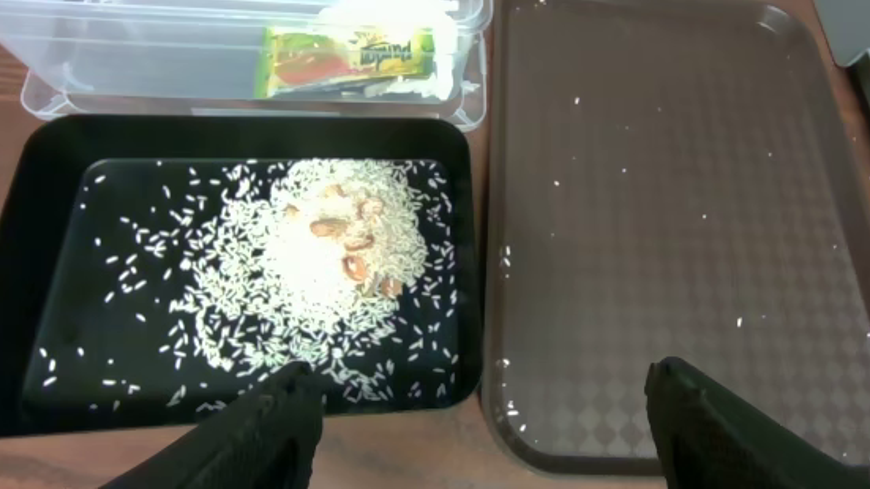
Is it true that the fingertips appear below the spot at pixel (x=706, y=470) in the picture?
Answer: no
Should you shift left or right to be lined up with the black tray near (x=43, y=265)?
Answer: left
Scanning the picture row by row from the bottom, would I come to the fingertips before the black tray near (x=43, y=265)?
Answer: yes
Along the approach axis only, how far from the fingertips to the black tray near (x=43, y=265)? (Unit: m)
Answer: about 0.188m
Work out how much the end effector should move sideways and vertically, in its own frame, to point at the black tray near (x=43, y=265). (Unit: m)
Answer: 0.264m left; 0.095m down
